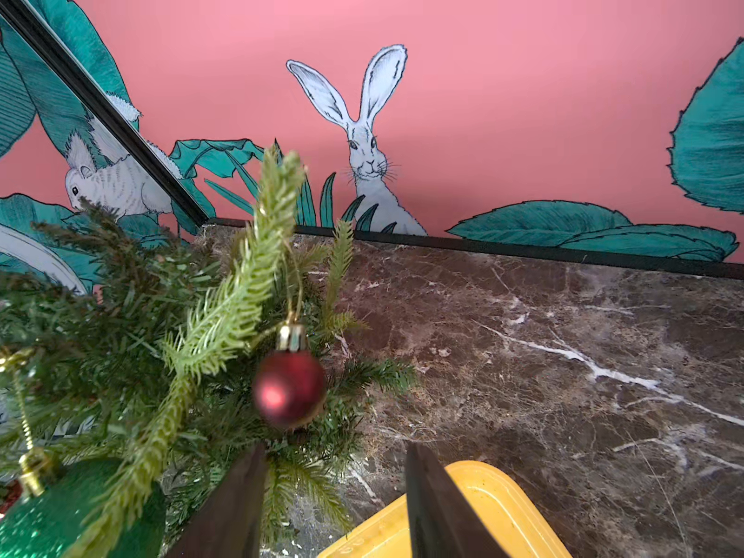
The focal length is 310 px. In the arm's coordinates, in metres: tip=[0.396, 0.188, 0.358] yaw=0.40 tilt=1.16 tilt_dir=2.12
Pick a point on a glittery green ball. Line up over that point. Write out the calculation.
Glittery green ball: pixel (41, 528)
Spot straight below the gripper: (429, 531)
Error right in the picture ≈ -0.101 m
Error up in the picture ≈ -0.014 m
Picture right, in the arm's axes = (cos(yaw), sin(yaw)) = (cos(0.40), sin(0.40)) = (0.921, 0.389)
Picture up, in the arm's axes = (-sin(yaw), cos(yaw)) = (-0.389, 0.921)
Move = error right * picture right + error up * picture up = -0.101 * (0.921, 0.389) + (-0.014) * (-0.389, 0.921) = (-0.088, -0.052) m
New position = tip + move = (0.396, 0.188) + (-0.088, -0.052) = (0.308, 0.136) m
Distance to move = sqrt((-0.088)^2 + (-0.052)^2) = 0.102 m
Lined up before moving (within 0.02 m)? 0.102 >= 0.02, so no
